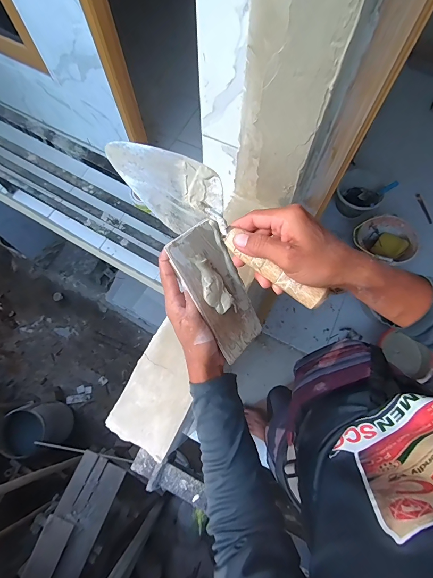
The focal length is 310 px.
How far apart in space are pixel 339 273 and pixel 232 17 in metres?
0.346

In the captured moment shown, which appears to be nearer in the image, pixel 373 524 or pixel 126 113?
pixel 373 524

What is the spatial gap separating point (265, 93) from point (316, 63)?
2.77 inches

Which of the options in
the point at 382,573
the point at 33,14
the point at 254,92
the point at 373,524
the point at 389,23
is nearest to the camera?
the point at 382,573

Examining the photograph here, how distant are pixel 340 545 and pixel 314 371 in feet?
1.140

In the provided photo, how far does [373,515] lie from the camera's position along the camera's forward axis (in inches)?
9.96

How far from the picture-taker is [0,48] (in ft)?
5.425

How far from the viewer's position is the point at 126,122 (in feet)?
5.429

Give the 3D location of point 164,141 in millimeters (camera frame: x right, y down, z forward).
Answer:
(-359, -1019, 2149)

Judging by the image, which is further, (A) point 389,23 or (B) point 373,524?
(A) point 389,23

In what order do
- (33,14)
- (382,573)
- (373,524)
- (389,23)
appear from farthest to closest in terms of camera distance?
(33,14)
(389,23)
(373,524)
(382,573)

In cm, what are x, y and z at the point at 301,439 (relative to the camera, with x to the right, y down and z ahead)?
(14.8, 26.0, 53.6)

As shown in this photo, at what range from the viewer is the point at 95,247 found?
6.056 ft

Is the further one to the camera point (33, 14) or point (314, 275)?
point (33, 14)

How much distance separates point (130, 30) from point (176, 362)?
2049 mm

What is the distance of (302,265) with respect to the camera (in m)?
0.305

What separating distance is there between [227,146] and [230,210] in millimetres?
128

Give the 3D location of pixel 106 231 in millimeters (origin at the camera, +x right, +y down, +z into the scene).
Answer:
(-575, -299, 1623)

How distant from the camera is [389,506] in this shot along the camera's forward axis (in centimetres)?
25.2

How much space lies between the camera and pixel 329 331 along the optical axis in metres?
1.478

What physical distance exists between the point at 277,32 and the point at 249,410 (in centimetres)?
132.9

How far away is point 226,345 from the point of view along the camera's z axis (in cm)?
40.4

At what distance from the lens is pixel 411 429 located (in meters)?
0.367
